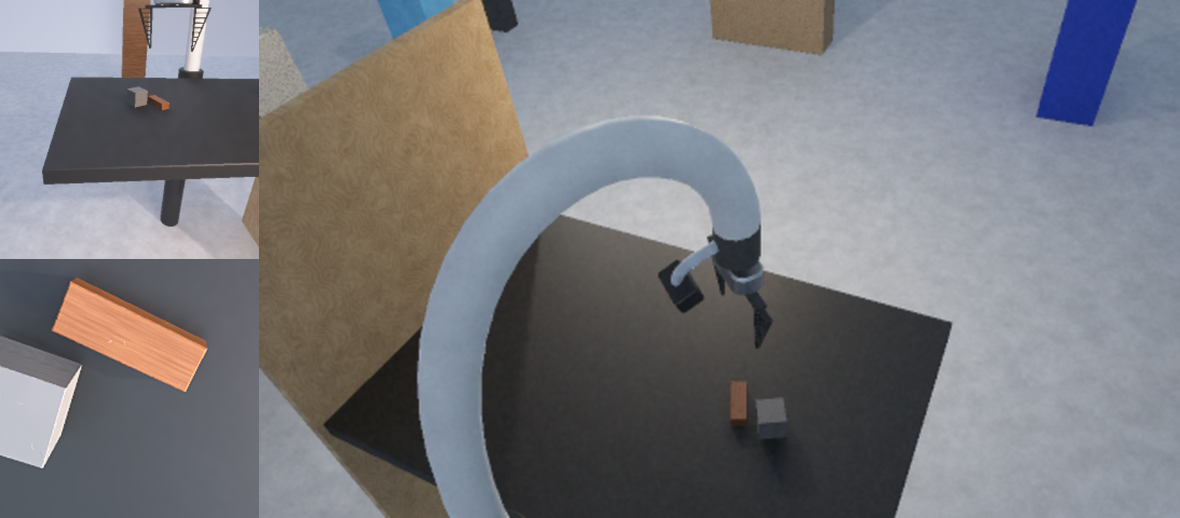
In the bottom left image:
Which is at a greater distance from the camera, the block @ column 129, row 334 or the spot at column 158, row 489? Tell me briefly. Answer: The spot at column 158, row 489.
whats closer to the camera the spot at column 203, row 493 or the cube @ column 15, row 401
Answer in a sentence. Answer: The cube @ column 15, row 401 sits closer.
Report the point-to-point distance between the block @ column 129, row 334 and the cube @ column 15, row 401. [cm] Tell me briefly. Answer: Estimated: 5.4 cm.
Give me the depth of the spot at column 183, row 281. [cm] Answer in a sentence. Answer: I'd estimate 23.2 cm.
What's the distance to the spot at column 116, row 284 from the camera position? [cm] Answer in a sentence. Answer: The spot at column 116, row 284 sits about 23.5 cm away.
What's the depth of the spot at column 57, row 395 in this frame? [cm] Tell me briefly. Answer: About 21.3 cm from the camera.
